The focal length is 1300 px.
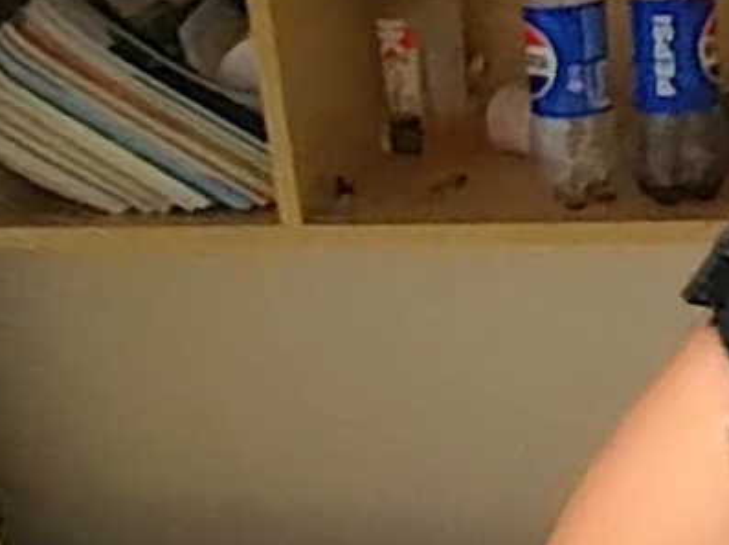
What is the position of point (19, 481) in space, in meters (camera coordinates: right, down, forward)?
(-0.364, 0.220, 1.405)

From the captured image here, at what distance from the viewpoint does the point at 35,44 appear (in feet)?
3.306

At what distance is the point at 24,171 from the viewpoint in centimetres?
103.7

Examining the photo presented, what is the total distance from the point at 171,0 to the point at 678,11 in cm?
40.4

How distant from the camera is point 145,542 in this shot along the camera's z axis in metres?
1.447

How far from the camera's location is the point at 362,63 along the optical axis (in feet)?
3.403

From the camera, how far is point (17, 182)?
41.88 inches

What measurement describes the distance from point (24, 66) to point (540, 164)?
40.4 centimetres

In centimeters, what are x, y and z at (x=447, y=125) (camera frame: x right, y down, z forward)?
(6.7, -11.8, 103.9)

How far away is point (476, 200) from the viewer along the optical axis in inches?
38.61

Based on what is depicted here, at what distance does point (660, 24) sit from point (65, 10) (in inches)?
18.23

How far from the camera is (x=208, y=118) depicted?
101.2cm

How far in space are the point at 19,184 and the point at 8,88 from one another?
0.290 ft

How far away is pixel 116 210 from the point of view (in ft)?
3.375

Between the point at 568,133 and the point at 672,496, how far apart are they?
628 millimetres

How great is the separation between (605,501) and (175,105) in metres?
0.756

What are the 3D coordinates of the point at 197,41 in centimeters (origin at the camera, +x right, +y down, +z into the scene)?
(-13.1, -18.2, 102.2)

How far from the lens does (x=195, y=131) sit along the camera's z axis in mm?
1011
